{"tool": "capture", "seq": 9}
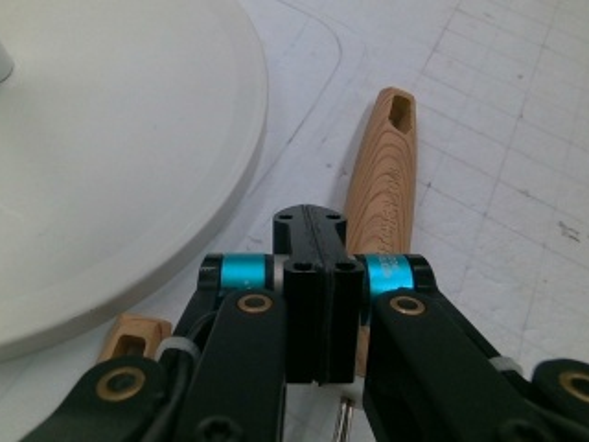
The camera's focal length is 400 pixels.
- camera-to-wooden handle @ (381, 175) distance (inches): 5.3
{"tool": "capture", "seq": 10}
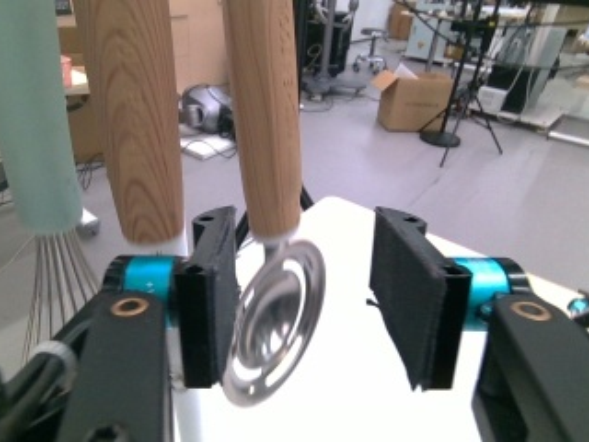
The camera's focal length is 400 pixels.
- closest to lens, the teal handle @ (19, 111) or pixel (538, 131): teal handle @ (19, 111)
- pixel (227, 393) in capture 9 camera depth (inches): 2.0
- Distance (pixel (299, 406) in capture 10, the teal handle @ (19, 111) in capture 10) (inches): 15.0
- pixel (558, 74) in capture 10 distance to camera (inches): 149.5
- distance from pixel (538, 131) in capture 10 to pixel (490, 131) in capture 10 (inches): 17.9
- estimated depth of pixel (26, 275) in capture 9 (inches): 4.3
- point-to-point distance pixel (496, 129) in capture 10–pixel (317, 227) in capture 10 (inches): 117.5
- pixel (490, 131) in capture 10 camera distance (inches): 119.6
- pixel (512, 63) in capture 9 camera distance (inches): 8.0
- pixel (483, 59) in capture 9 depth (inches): 7.9
